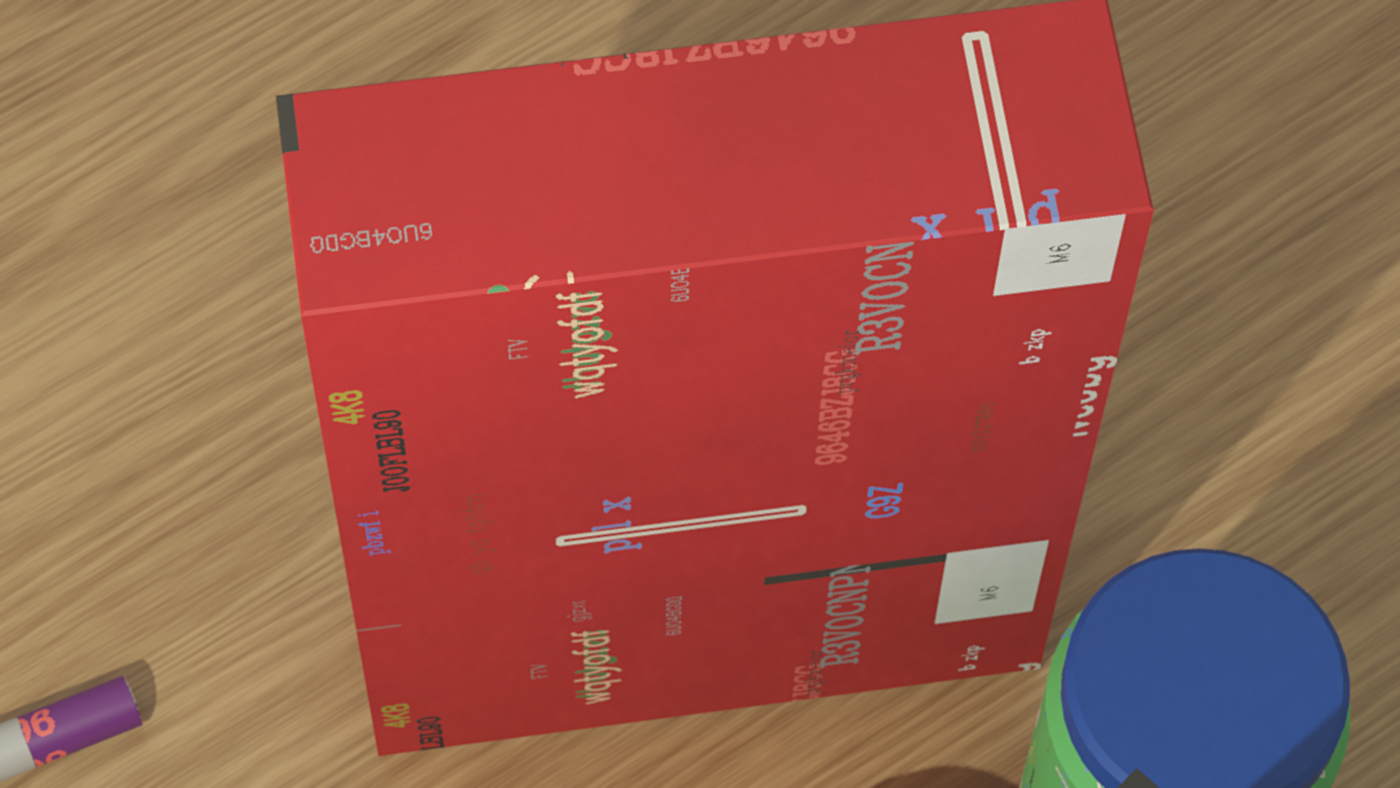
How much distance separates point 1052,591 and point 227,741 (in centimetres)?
22.3

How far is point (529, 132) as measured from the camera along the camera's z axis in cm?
83.1

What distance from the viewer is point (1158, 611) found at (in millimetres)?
960

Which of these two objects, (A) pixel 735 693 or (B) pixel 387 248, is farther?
(A) pixel 735 693

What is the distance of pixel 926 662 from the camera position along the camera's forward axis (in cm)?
104.7

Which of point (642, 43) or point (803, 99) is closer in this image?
point (803, 99)

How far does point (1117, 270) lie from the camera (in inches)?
33.45

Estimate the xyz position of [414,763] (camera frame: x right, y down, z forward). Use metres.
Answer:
(-0.075, 0.098, 1.051)

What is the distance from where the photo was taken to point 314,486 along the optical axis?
1.085m

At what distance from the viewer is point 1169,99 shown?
3.740 feet

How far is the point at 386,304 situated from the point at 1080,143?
149 mm

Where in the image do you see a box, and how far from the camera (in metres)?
[714,363], 0.862 metres

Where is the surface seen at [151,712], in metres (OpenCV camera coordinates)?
(-0.146, 0.085, 1.056)

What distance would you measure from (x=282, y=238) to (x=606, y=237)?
1.023 ft

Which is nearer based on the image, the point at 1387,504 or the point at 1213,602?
the point at 1213,602

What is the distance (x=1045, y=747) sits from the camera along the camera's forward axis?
977 millimetres

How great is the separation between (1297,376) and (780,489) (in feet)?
0.751

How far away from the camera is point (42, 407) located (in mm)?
1094
